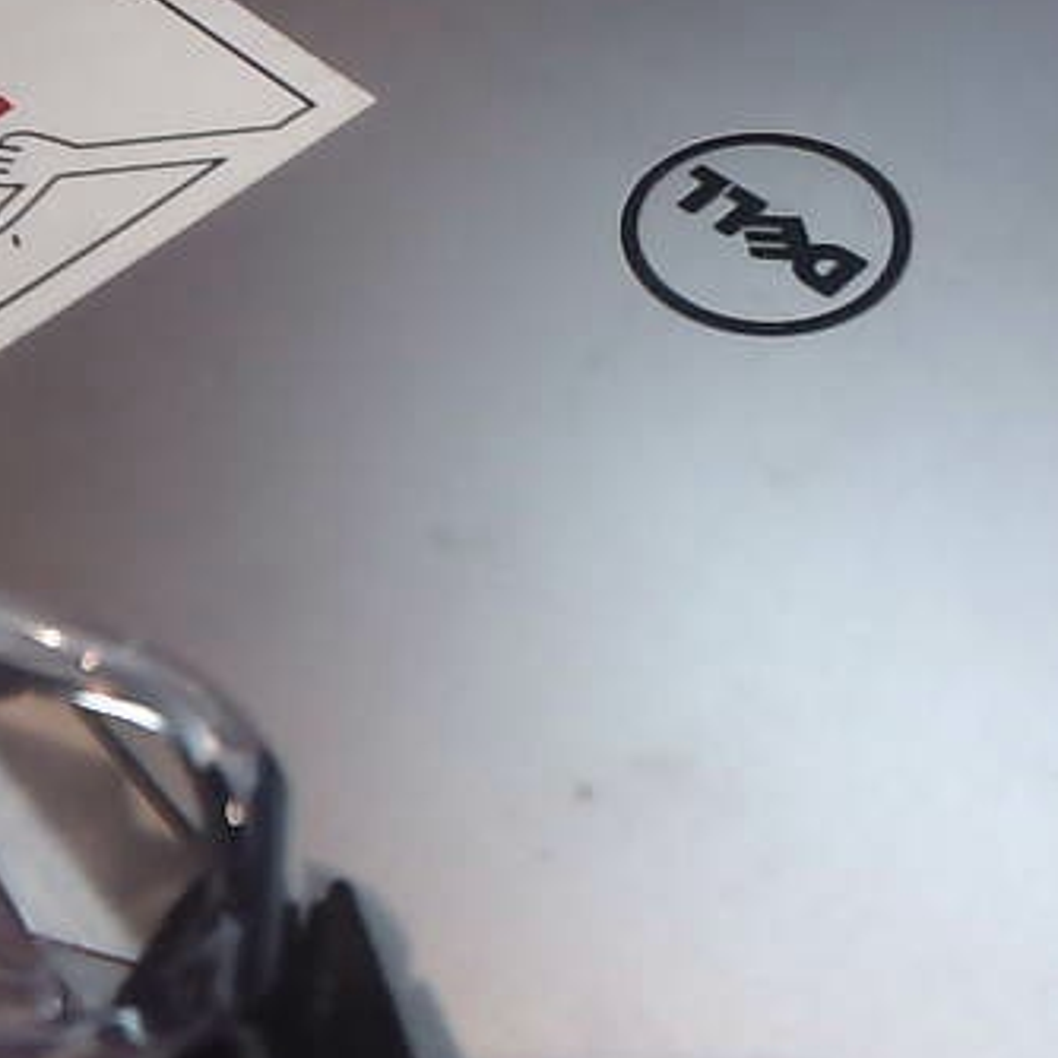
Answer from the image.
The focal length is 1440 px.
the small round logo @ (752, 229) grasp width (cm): 4.0
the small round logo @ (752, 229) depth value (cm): 20.7
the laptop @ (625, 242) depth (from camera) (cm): 20.8
